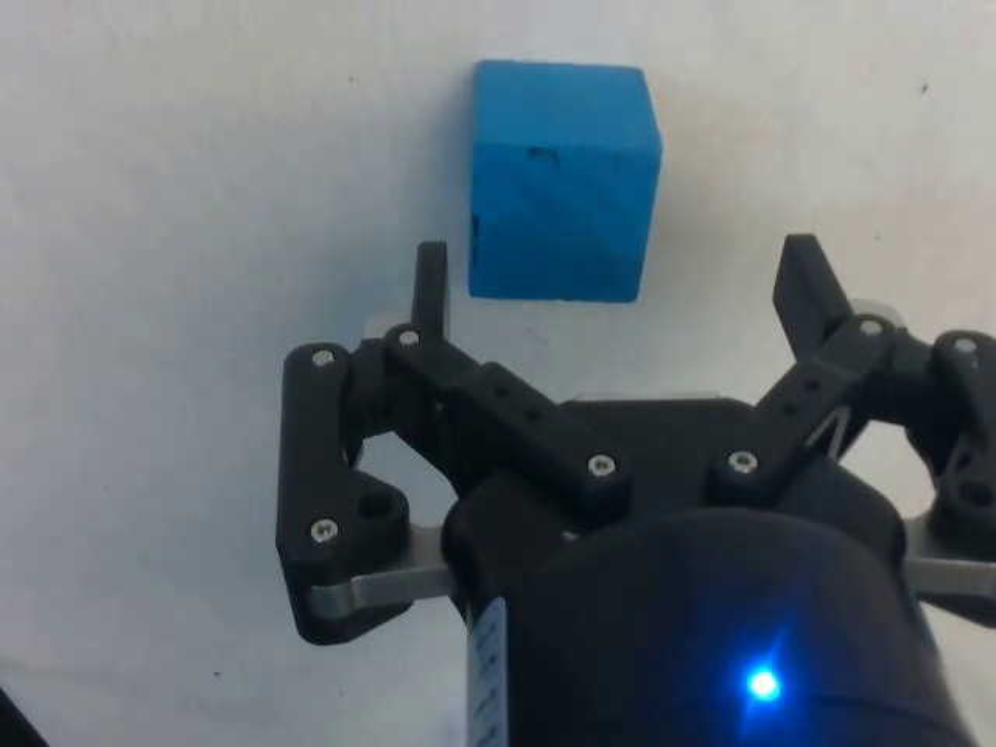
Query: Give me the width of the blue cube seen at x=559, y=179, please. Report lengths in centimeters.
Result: 4.8 centimeters
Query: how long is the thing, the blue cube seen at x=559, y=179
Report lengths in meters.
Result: 0.068 meters
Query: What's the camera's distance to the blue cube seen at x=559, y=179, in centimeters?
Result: 24.8 centimeters
